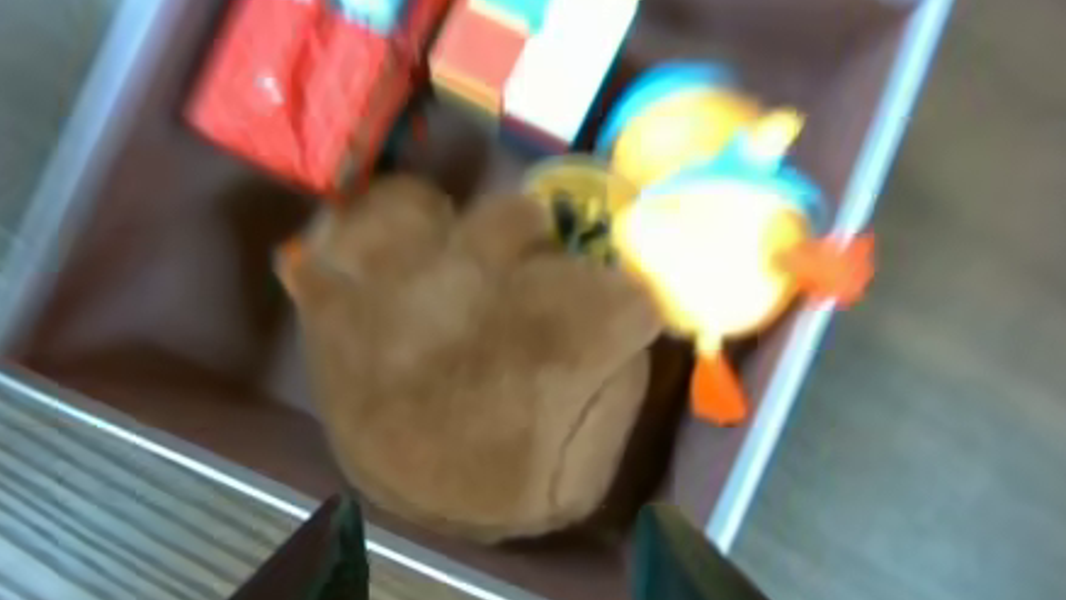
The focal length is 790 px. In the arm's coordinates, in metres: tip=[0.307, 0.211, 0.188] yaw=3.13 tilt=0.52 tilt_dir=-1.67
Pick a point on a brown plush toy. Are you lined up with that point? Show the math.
Brown plush toy: at (479, 336)
Spot straight below the gripper: (498, 414)
Error right in the image: about -0.005 m
Error up in the image: about 0.019 m
Image right, in the arm's axes = (cos(yaw), sin(yaw)) = (cos(3.13), sin(3.13)) = (-1.000, 0.012)
Image up, in the arm's axes = (-sin(yaw), cos(yaw)) = (-0.012, -1.000)
Move = error right * image right + error up * image up = -0.005 * (-1.000, 0.012) + 0.019 * (-0.012, -1.000) = (0.005, -0.019) m
Target = tip + move = (0.307, 0.211) + (0.005, -0.019) = (0.312, 0.192) m
Distance to move = sqrt(0.005^2 + (-0.019)^2) = 0.01965 m
Lined up (within 0.02 m)? 0.01965 < 0.02, so yes
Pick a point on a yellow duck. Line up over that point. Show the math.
Yellow duck: at (715, 229)
Spot straight below the gripper: (498, 414)
Error right in the image: about 0.057 m
Error up in the image: about 0.048 m
Image right, in the arm's axes = (cos(yaw), sin(yaw)) = (cos(3.13), sin(3.13)) = (-1.000, 0.012)
Image up, in the arm's axes = (-sin(yaw), cos(yaw)) = (-0.012, -1.000)
Move = error right * image right + error up * image up = 0.057 * (-1.000, 0.012) + 0.048 * (-0.012, -1.000) = (-0.058, -0.047) m
Target = tip + move = (0.307, 0.211) + (-0.058, -0.047) = (0.249, 0.164) m
Distance to move = sqrt((-0.058)^2 + (-0.047)^2) = 0.075 m
Lined up before moving (within 0.02 m)? 0.075 >= 0.02, so no
